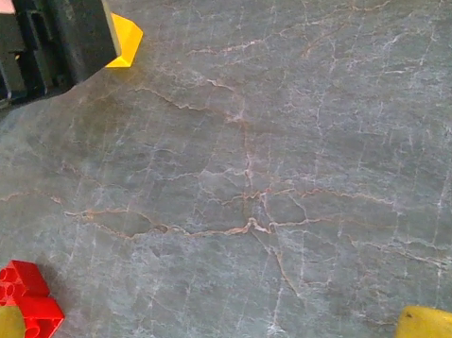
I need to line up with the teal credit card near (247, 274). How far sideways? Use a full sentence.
I can't find the teal credit card in this picture.
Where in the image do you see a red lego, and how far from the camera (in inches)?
(21, 296), 9.3 inches
